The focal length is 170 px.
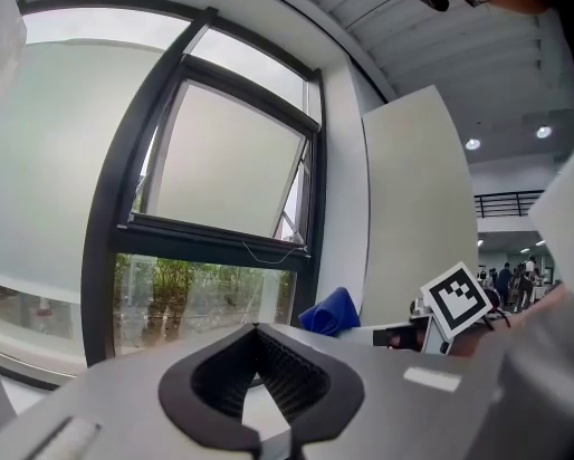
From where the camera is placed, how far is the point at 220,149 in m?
0.799

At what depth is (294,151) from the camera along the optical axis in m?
1.079

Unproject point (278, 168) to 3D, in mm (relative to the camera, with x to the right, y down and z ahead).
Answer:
(-46, -385, 1028)

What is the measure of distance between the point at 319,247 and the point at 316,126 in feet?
2.511

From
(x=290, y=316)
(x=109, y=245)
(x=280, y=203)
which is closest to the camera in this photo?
(x=109, y=245)

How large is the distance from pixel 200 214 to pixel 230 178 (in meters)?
0.254

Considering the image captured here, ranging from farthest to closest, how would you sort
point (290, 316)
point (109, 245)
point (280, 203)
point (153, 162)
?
point (280, 203) → point (290, 316) → point (153, 162) → point (109, 245)

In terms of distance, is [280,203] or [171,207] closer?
[171,207]

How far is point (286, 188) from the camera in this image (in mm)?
1075

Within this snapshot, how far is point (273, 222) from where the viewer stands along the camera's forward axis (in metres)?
1.056

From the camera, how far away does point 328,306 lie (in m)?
0.212

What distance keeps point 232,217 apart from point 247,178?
23.5cm

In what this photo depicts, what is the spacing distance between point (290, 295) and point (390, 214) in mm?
646

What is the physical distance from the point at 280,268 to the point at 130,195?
2.164 feet

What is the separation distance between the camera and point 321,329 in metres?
0.211

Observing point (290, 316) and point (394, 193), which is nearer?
point (394, 193)

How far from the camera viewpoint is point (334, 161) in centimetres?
95.3

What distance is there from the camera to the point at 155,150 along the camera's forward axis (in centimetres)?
61.5

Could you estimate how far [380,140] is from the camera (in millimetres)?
762

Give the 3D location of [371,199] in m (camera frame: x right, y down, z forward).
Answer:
(0.383, -0.141, 0.747)

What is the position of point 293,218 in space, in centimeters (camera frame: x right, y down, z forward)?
(3.8, -7.2, 104.1)

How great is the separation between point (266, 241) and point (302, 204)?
1.239 feet

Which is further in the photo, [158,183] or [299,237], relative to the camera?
[299,237]
